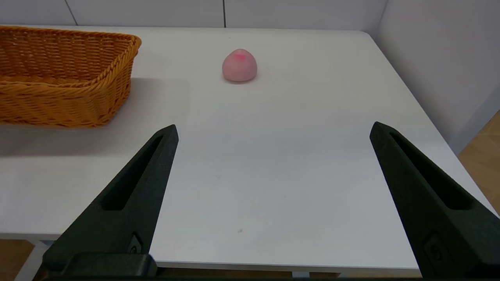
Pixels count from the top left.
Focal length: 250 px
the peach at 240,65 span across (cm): 6.3
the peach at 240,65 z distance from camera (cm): 45.2
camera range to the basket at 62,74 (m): 0.469
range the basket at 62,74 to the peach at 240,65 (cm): 33.5
